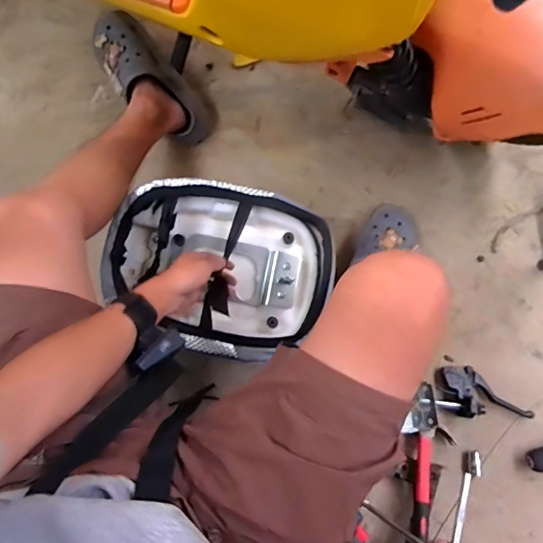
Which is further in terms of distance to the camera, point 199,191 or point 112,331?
point 199,191

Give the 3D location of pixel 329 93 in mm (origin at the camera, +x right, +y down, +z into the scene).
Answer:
(118, -361, 886)

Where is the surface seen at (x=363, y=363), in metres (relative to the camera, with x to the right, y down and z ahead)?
(0.074, 0.074, 0.353)

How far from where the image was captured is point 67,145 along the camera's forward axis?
0.875m

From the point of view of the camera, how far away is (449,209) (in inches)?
33.41

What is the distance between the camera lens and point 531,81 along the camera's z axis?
21.19 inches

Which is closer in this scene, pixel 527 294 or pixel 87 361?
pixel 87 361

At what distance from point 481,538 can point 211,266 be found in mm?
654

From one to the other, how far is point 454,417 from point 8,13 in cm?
112.4

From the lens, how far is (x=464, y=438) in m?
0.766

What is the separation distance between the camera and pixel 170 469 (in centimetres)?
42.3

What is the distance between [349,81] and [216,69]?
0.352 metres

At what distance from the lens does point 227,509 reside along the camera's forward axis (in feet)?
1.288

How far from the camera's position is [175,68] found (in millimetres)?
812

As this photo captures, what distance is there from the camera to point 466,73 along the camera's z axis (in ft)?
1.810

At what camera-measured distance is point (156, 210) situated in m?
0.703

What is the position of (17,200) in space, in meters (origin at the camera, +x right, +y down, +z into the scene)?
(-0.310, -0.086, 0.534)

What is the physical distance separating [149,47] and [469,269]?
0.719m

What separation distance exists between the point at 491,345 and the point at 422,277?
53.3 cm

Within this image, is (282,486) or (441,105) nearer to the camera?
(282,486)

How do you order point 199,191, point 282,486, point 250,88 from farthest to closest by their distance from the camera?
point 250,88 > point 199,191 > point 282,486

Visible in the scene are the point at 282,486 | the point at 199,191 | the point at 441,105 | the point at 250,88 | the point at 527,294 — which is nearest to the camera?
the point at 282,486

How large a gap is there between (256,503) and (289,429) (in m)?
0.078
